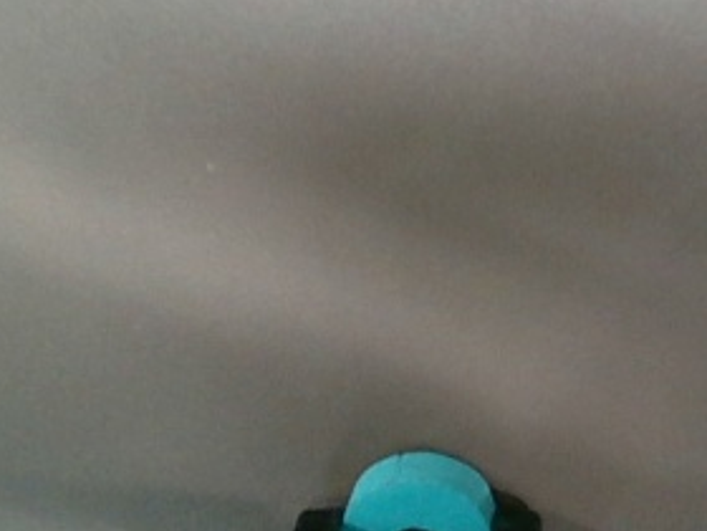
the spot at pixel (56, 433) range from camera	17.0 cm.
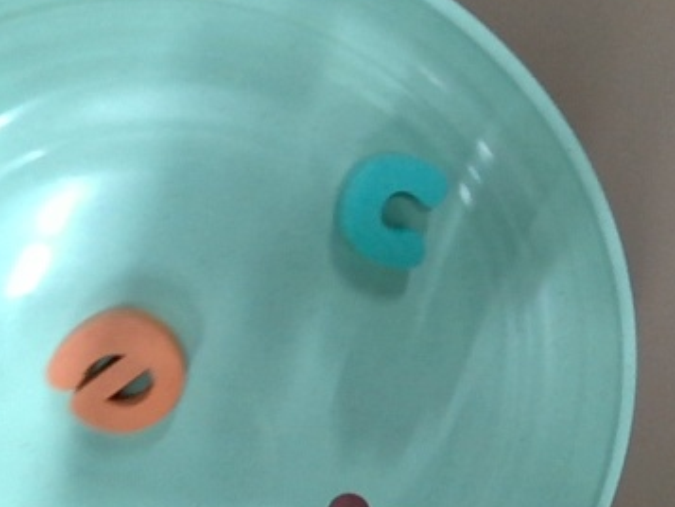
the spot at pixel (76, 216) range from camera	15.4 cm.
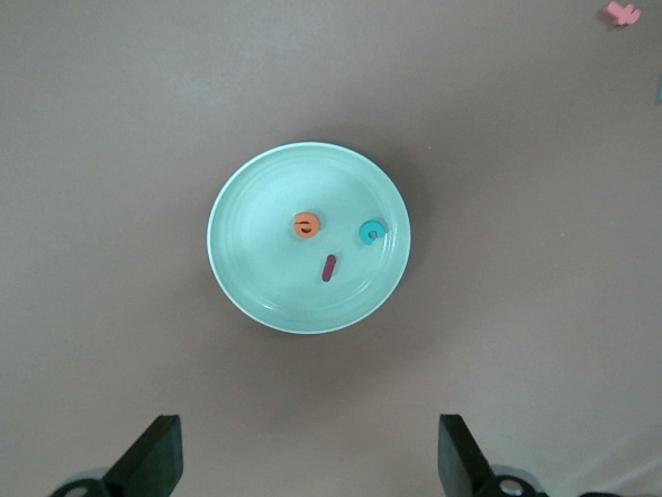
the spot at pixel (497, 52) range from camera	40.8 cm.
